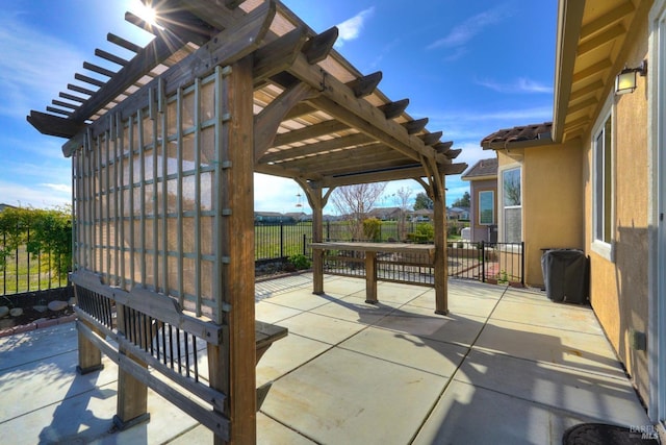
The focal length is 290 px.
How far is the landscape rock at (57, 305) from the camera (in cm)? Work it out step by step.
Endpoints: (47, 306), (67, 306)
Physical size ~ 30.5 cm
Size in pixels = 67 - 47 = 20 px
Depth = focal length * physical size / size in pixels = 290 * 30.5 / 20 = 442.2 cm
